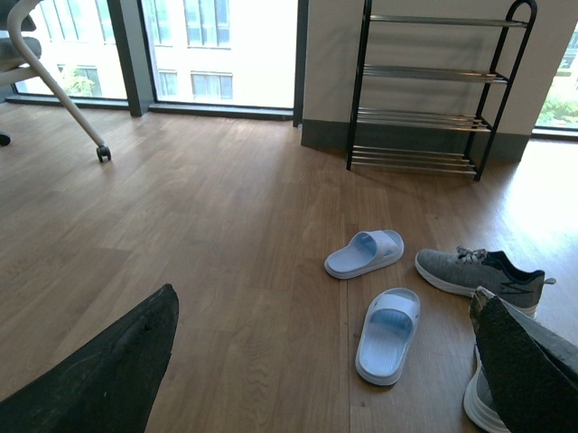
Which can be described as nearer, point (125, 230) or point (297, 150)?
point (125, 230)

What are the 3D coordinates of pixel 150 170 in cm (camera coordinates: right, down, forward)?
(-50.5, -18.4, 131.3)

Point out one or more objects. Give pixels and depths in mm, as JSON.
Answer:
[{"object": "caster", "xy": [103, 152], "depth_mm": 1389}, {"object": "dark pillar", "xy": [126, 54], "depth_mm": 1737}]

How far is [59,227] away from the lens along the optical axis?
3.270 feet

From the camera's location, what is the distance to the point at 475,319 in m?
0.097

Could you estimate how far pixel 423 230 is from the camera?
978 millimetres

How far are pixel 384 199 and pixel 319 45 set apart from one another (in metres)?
0.628

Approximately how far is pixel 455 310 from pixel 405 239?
0.251 meters

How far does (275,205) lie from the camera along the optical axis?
1.093m

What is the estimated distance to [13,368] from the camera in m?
0.627

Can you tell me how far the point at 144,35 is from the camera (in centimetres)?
179.6

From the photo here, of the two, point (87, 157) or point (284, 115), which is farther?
point (284, 115)

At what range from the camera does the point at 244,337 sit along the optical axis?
2.246 ft

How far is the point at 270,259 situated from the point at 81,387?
81.3 centimetres

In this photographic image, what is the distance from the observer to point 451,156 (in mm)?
1402

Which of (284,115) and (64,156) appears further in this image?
(284,115)

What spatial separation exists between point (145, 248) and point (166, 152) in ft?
2.194

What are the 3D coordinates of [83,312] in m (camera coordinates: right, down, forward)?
(-0.418, 0.187, 0.730)
